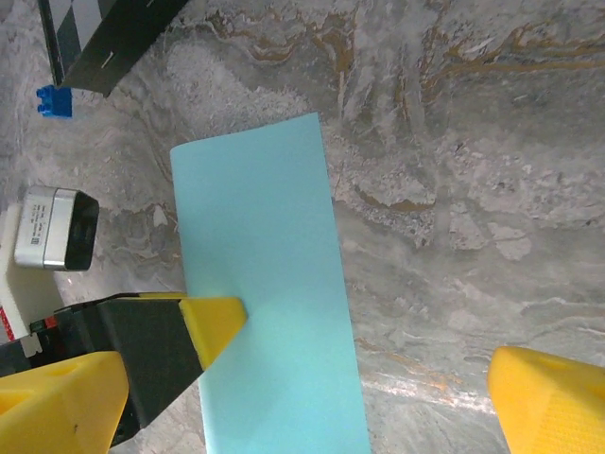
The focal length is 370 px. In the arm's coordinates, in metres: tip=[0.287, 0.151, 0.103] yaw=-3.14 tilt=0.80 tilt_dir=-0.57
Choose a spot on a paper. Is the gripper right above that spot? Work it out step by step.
Paper: at (280, 392)
Where the gripper would land: (439, 299)
Offset right in the picture: about -0.082 m
Offset up in the picture: about -0.061 m
Picture right, in the arm's axes = (cos(yaw), sin(yaw)) = (cos(-3.14), sin(-3.14)) = (-1.000, -0.002)
Picture up, in the arm's axes = (-sin(yaw), cos(yaw)) = (0.002, -1.000)
Move = offset right * picture right + offset up * picture up = -0.082 * (-1.000, -0.002) + (-0.061) * (0.002, -1.000) = (0.082, 0.061) m
New position = tip + move = (0.287, 0.151) + (0.082, 0.061) = (0.369, 0.212) m
Distance to move = sqrt(0.082^2 + 0.061^2) = 0.102 m
Lined up (within 0.02 m)? 0.102 >= 0.02, so no
